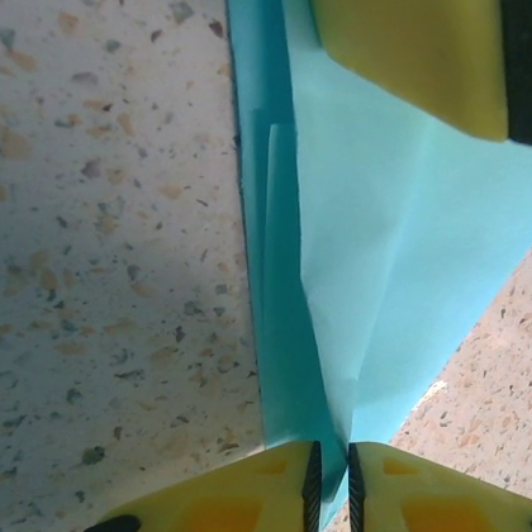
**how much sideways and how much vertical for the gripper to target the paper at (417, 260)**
right by 17 millimetres and up by 30 millimetres

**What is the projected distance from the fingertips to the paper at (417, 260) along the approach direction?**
27 millimetres

